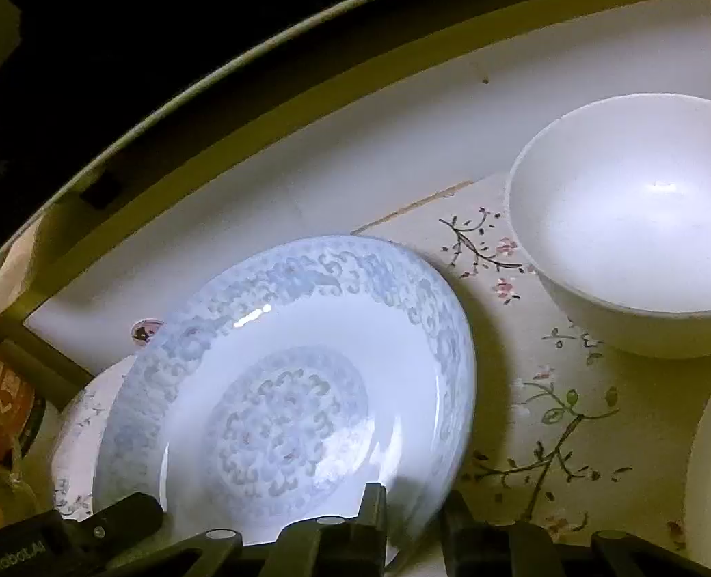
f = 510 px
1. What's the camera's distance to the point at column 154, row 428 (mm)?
About 207 mm
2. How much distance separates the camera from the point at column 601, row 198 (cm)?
About 23.7 cm
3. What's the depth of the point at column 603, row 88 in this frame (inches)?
About 11.1 in
